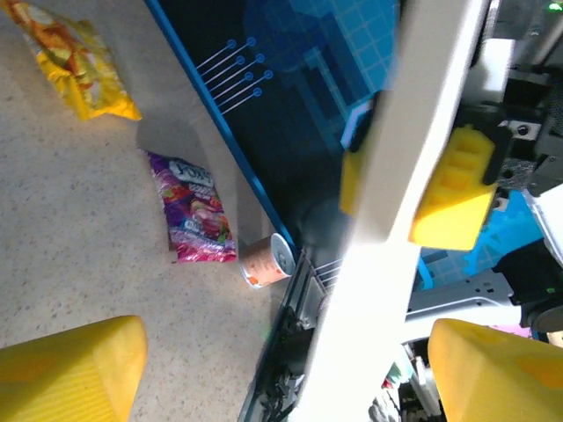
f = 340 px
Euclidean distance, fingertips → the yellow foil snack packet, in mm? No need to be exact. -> Around 382mm, I'd say.
